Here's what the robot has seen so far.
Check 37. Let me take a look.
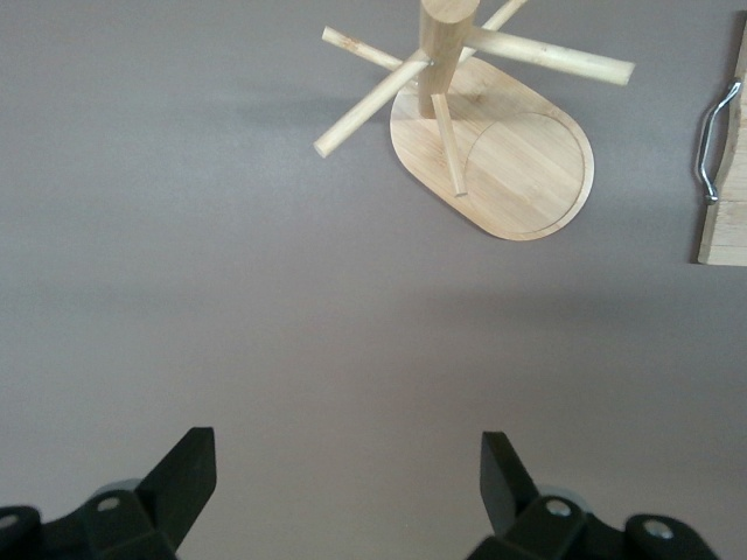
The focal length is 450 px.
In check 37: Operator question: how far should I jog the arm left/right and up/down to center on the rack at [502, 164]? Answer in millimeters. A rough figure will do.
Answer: right 137 millimeters / up 159 millimeters
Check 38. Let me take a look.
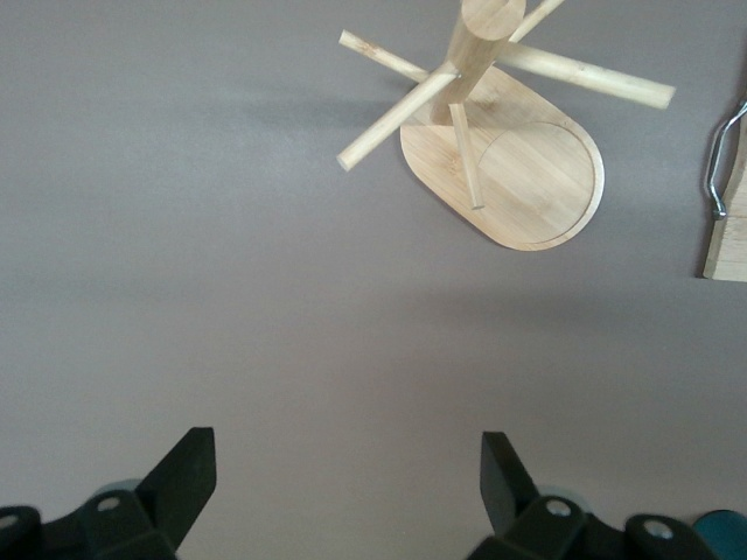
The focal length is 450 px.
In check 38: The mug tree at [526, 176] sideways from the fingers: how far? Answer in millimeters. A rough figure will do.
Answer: right 160 millimeters
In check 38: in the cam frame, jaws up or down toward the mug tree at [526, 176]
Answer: up
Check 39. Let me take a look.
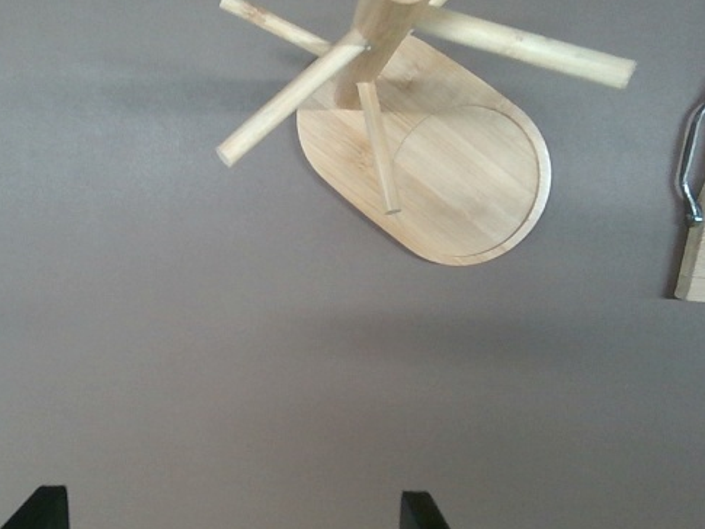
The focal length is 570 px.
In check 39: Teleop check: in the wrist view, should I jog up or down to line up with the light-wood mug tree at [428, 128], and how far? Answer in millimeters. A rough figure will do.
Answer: up 180 millimeters
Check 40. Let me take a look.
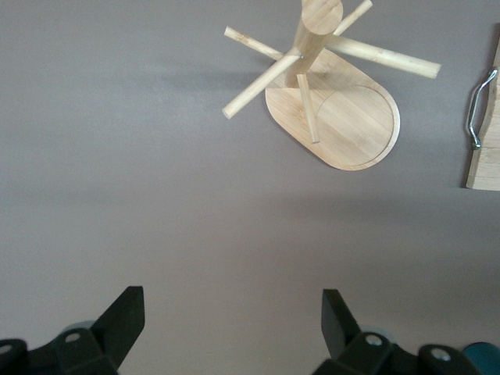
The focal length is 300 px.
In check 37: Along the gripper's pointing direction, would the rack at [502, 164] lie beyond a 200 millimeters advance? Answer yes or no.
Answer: yes
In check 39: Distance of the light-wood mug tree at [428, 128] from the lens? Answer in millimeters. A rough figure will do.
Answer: 449 millimeters
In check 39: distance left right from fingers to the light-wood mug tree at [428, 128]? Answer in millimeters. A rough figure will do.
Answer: right 136 millimeters
